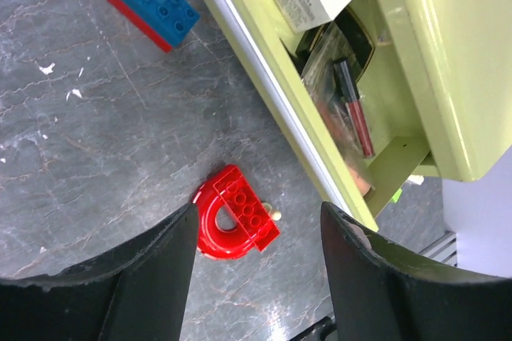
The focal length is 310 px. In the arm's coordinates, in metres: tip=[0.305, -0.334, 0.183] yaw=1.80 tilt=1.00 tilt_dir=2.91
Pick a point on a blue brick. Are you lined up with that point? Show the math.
Blue brick: at (170, 15)
Where the gripper would land if lowered straight down: (157, 187)
Offset right in the picture ~ 0.000 m
Offset up in the picture ~ 0.144 m
Picture right, in the arm's axes = (cos(yaw), sin(yaw)) = (cos(1.80), sin(1.80)) = (-0.227, 0.974)
Picture up, in the arm's axes = (-sin(yaw), cos(yaw)) = (-0.974, -0.227)
Move = offset right * picture right + offset up * picture up = 0.000 * (-0.227, 0.974) + 0.144 * (-0.974, -0.227) = (-0.140, -0.033) m
Goal = tip + move = (0.305, -0.334) + (-0.140, -0.033) = (0.165, -0.367) m
Distance to move = sqrt((-0.140)**2 + (-0.033)**2) = 0.144 m
Lined up (within 0.02 m)? 0.144 >= 0.02, so no
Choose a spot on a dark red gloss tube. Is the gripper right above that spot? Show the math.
Dark red gloss tube: at (342, 69)
Where the gripper would land if lowered straight down: (157, 187)
Offset right in the picture ~ 0.125 m
Offset up in the picture ~ 0.103 m
Picture right, in the arm's axes = (cos(yaw), sin(yaw)) = (cos(1.80), sin(1.80)) = (-0.227, 0.974)
Picture up, in the arm's axes = (-sin(yaw), cos(yaw)) = (-0.974, -0.227)
Move = offset right * picture right + offset up * picture up = 0.125 * (-0.227, 0.974) + 0.103 * (-0.974, -0.227) = (-0.129, 0.098) m
Goal = tip + move = (0.305, -0.334) + (-0.129, 0.098) = (0.176, -0.236) m
Distance to move = sqrt((-0.129)**2 + 0.098**2) = 0.162 m
Lined up (within 0.02 m)? 0.162 >= 0.02, so no
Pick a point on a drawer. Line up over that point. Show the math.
Drawer: at (455, 99)
Where the gripper would land if lowered straight down: (157, 187)
Offset right in the picture ~ 0.183 m
Offset up in the picture ~ 0.073 m
Picture right, in the arm's axes = (cos(yaw), sin(yaw)) = (cos(1.80), sin(1.80)) = (-0.227, 0.974)
Picture up, in the arm's axes = (-sin(yaw), cos(yaw)) = (-0.974, -0.227)
Move = offset right * picture right + offset up * picture up = 0.183 * (-0.227, 0.974) + 0.073 * (-0.974, -0.227) = (-0.113, 0.162) m
Goal = tip + move = (0.305, -0.334) + (-0.113, 0.162) = (0.192, -0.172) m
Distance to move = sqrt((-0.113)**2 + 0.162**2) = 0.198 m
Already lined up (within 0.02 m)? 0.198 >= 0.02, so no
